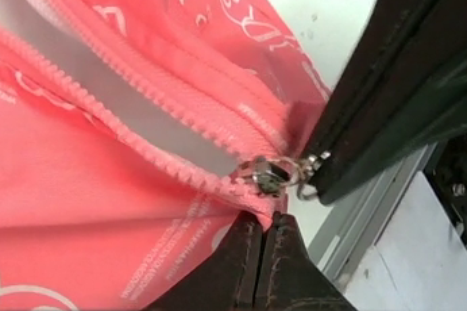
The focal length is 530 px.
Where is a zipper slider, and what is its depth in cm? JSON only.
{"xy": [273, 175], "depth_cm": 13.4}
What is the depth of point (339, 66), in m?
0.409
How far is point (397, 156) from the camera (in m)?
0.134
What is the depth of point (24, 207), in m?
0.197
